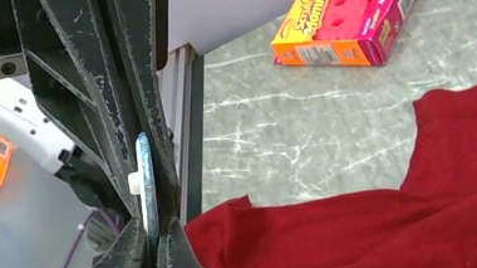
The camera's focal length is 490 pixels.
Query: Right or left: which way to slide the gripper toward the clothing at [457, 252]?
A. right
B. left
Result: A
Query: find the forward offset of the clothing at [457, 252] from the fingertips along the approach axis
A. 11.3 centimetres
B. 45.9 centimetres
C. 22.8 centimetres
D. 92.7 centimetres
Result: A
